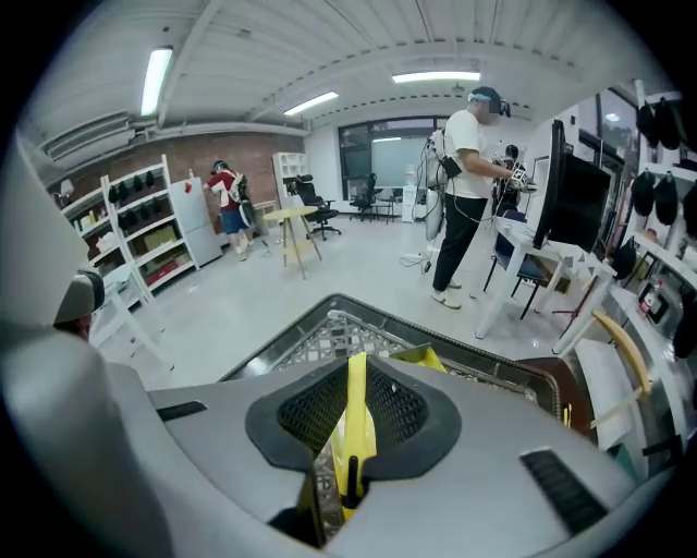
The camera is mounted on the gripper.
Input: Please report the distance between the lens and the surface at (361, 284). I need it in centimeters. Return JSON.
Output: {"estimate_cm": 165.7}
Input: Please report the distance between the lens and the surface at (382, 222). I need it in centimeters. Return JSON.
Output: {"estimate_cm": 374.2}
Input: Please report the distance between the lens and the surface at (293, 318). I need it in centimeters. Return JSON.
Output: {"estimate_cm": 130.5}
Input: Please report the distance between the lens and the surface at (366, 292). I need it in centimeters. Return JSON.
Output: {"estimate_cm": 154.5}
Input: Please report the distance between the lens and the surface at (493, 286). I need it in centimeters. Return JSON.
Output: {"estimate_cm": 143.5}
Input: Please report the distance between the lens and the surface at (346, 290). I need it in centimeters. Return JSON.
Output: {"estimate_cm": 159.3}
